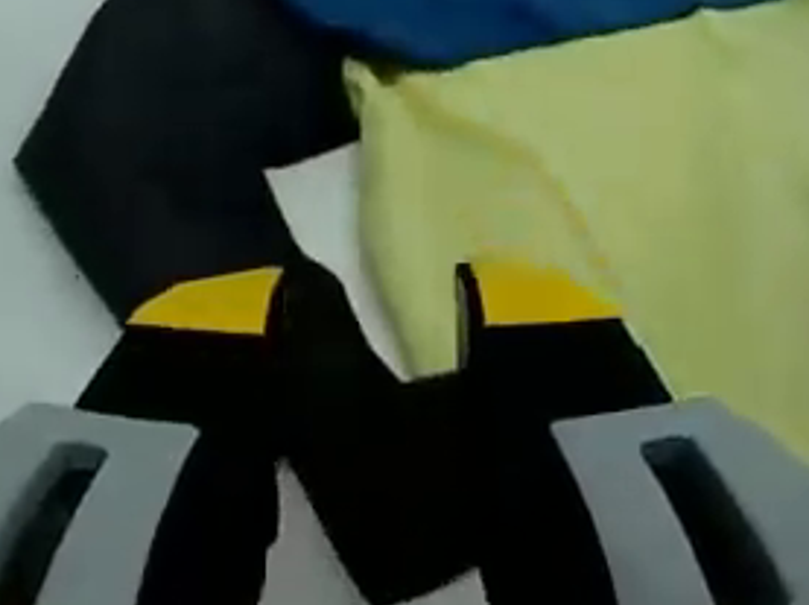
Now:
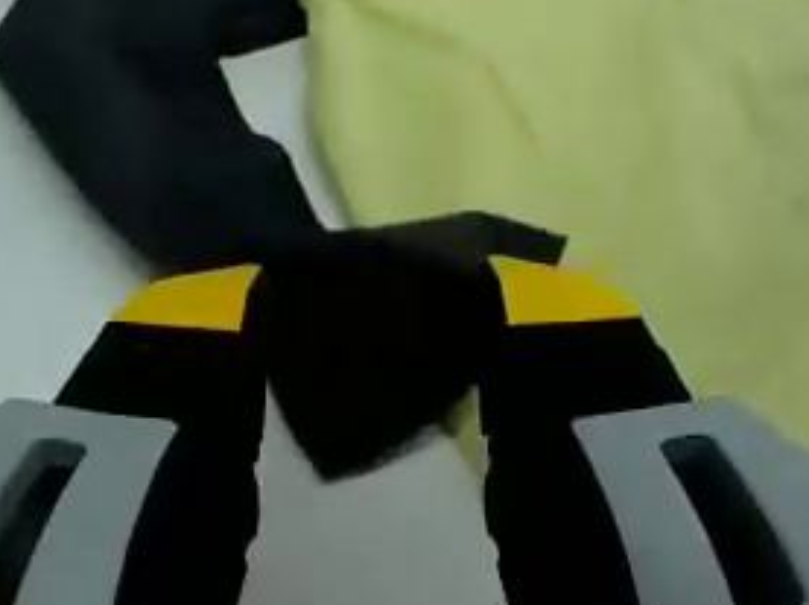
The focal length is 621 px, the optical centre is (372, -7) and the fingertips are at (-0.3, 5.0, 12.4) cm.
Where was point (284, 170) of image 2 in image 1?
[339, 302]
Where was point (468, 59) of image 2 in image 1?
[524, 159]
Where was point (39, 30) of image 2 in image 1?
[74, 135]
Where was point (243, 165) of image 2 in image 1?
[292, 290]
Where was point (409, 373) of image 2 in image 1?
[447, 501]
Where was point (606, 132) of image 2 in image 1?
[663, 231]
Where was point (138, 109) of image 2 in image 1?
[180, 230]
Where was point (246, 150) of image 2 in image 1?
[296, 276]
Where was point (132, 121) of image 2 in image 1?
[173, 243]
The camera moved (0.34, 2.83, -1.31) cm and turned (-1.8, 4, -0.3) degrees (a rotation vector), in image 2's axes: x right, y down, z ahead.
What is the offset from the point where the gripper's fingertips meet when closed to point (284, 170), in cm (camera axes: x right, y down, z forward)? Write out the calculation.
Same point in image 1: (339, 302)
Lens distortion: too large to triangulate
Estimated depth ≈ 17.4 cm
Right of the camera ≈ -2.6 cm
Down from the camera ≈ 5.2 cm
From the fingertips = (right, down, depth) − fingertips = (-2.6, 5.2, 17.4) − (-0.3, 5.0, 12.4) = (-2.3, 0.2, 5.0) cm
Would closing now pinch that exact spot? no
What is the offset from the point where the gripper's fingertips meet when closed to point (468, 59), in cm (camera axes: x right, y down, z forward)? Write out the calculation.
Same point in image 1: (524, 159)
Lens distortion: too large to triangulate
Estimated depth ≈ 22.8 cm
Right of the camera = (x − centre x) × depth / focal length = (468 − 372) × 22.8 / 621 = 3.5 cm
Down from the camera = (y − centre y) × depth / focal length = (59 − (-7)) × 22.8 / 621 = 2.4 cm
From the fingertips = (right, down, depth) − fingertips = (3.5, 2.4, 22.8) − (-0.3, 5.0, 12.4) = (3.8, -2.6, 10.4) cm
Would closing now pinch that exact spot? no
